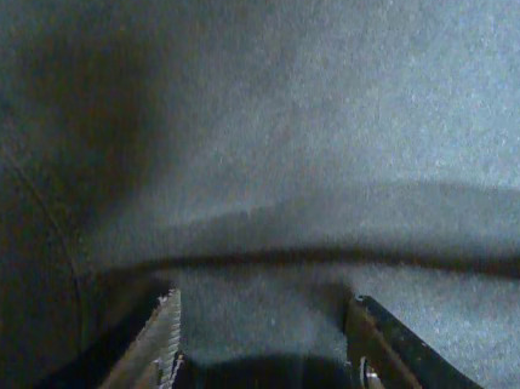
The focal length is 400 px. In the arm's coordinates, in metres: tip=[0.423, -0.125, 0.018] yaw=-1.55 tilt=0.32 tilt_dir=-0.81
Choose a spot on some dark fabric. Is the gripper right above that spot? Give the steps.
Dark fabric: pixel (80, 74)
Going straight down, the gripper lands at: (259, 300)
Error right in the picture ≈ -0.038 m
Error up in the picture ≈ 0.055 m
Picture right, in the arm's axes = (cos(yaw), sin(yaw)) = (cos(-1.55), sin(-1.55)) = (0.021, -1.000)
Picture up, in the arm's axes = (-sin(yaw), cos(yaw)) = (1.000, 0.021)
Move = error right × picture right + error up × picture up = -0.038 × (0.021, -1.000) + 0.055 × (1.000, 0.021) = (0.054, 0.039) m
Goal = tip + move = (0.423, -0.125) + (0.054, 0.039) = (0.477, -0.086) m
Length of the move = √(0.054² + 0.039²) = 0.067 m
Lined up (within 0.02 m)? 0.067 ≥ 0.02, so no
